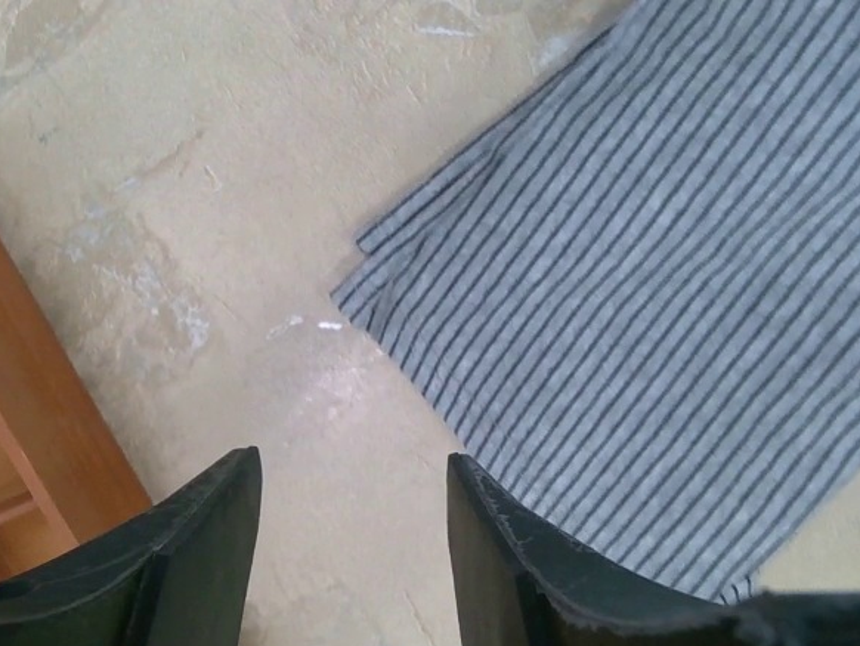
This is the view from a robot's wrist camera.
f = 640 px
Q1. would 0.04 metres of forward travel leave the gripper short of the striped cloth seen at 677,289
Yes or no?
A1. yes

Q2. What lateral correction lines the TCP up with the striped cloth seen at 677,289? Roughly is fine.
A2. Something like 11 centimetres right.

